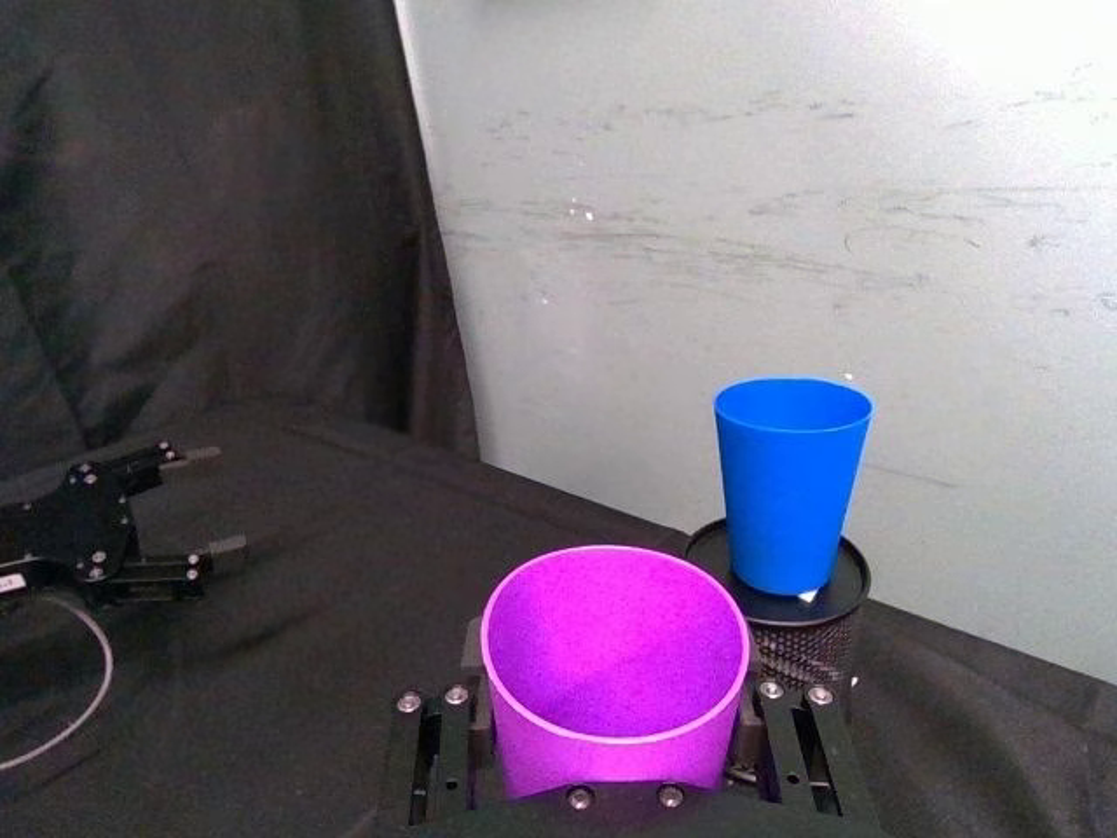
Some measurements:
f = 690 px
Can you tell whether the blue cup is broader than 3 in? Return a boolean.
False
